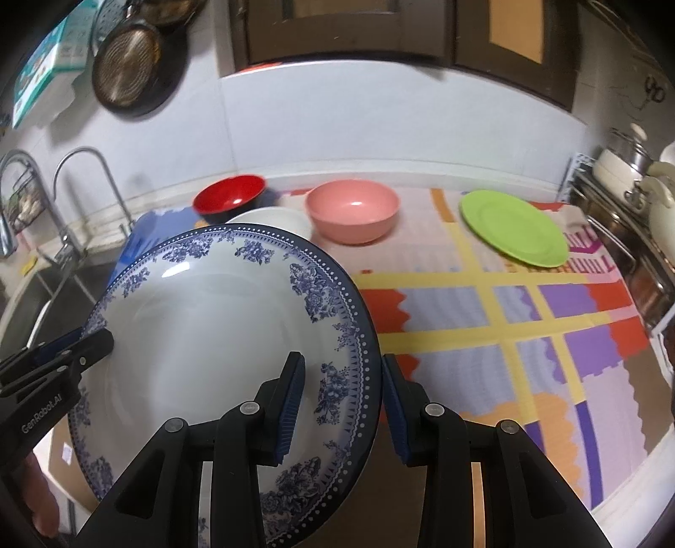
[request] From the camera, how far is the point at <278, 120>? (in inches)
[reply] 13.8 inches
[request] The point at <166, 241> — depth? (in inches)
[reply] 6.5 inches
[request] What distance separates the point at <403, 441> from the camera? (in inches)
[reply] 2.7 inches
[request] Which of the point at <400, 401> and the point at <177, 132> is the camera farther from?
[reply] The point at <177, 132>
[request] depth check: the point at <310, 294> vs the point at <393, 101>, which is farther
[reply] The point at <393, 101>
[request] In the actual world, the point at <166, 241> is how far from the point at <278, 120>? (in inches)
[reply] 12.0 inches
